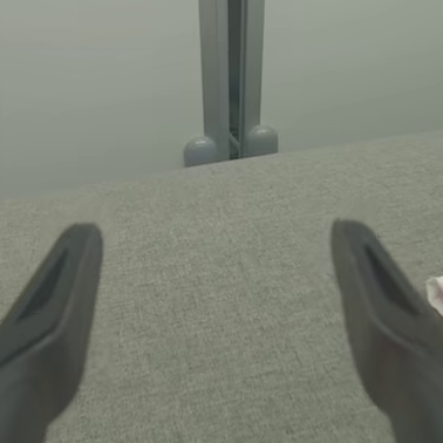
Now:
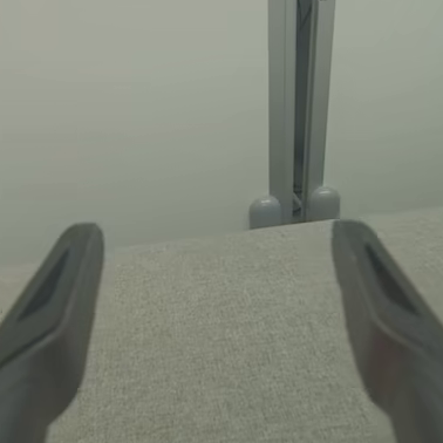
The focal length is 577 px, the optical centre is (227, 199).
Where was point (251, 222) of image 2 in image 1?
[184, 162]
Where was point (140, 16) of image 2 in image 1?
out of view
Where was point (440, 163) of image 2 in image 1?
[378, 98]
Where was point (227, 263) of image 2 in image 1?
[152, 203]
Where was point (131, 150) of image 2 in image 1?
[52, 90]
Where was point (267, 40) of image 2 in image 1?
out of view
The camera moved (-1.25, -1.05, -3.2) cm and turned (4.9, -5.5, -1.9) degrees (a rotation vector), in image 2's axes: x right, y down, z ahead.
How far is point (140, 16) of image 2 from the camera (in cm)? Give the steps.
In image 1: out of view, so can't triangulate
Depth ≈ 58.9 cm
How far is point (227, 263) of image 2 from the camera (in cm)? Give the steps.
In image 1: (152, 203)
Lens distortion: small
Without the rotation = (152, 203) rotated by (-4.9, 5.5, 1.9) degrees = (207, 251)
Shift in x = 207 - 227 = -20 px
Pixels from centre = 207 - 227 = -20 px
Depth = (focal length * move right - pixels from centre * move ahead) / shift = (577 * (-1.25) - (-20) * (-3.2)) / (-20) = (-721.25 - 64) / (-20) = -785.25 / (-20) = 39.3 cm
